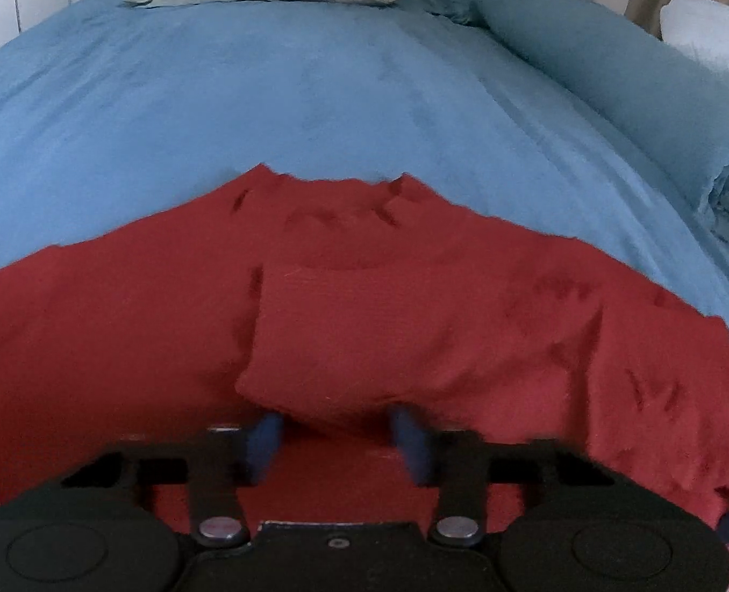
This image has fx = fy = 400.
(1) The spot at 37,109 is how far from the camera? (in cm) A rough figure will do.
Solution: Approx. 28cm
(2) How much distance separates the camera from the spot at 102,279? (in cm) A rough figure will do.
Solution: Approx. 17cm
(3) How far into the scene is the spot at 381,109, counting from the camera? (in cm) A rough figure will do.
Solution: Approx. 35cm
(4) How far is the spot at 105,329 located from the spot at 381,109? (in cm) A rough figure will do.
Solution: Approx. 30cm
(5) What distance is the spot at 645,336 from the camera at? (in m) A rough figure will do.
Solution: Approx. 0.22m
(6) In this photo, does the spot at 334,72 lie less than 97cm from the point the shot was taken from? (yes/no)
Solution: Yes
